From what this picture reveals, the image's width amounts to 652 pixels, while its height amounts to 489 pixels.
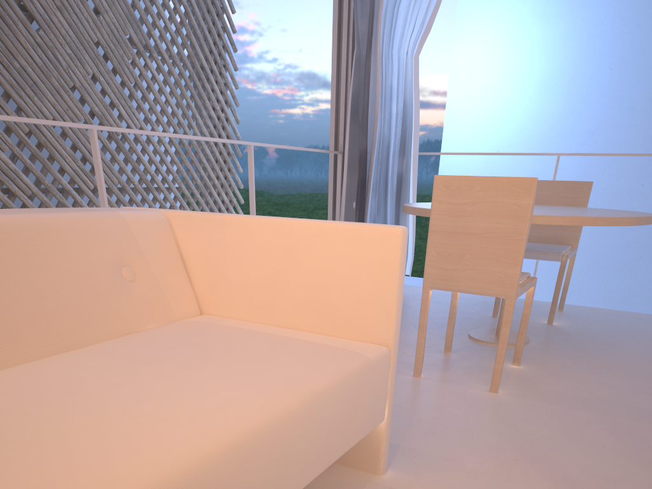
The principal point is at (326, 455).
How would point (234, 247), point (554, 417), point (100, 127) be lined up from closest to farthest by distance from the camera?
point (234, 247) → point (554, 417) → point (100, 127)

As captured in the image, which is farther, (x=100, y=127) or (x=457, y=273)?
(x=100, y=127)

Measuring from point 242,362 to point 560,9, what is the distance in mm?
8186

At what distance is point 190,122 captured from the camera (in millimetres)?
3590

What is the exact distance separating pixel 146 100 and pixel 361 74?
6.75 ft

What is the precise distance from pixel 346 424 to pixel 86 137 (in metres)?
3.12

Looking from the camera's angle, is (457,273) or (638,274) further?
(638,274)

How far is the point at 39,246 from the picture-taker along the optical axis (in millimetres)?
623

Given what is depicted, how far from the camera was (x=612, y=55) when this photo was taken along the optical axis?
6159 mm

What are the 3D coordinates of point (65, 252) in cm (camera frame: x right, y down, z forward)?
(-32, -25, 65)

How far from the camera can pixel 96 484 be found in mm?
362

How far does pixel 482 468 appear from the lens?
826 millimetres

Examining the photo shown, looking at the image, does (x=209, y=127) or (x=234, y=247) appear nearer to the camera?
(x=234, y=247)

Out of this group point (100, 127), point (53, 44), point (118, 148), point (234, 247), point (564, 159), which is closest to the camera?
point (234, 247)

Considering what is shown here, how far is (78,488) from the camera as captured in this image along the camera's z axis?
355mm

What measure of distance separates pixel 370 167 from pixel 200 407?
6.08 feet

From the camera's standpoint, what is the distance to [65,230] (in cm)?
65

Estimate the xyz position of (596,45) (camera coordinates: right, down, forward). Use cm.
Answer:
(319, -484, 619)

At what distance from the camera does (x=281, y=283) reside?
0.74 meters

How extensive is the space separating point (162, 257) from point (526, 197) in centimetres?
65

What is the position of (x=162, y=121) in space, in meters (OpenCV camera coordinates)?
(-1.04, -2.13, 3.35)

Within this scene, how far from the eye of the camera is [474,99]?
7.01 m

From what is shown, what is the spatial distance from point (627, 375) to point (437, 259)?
56cm
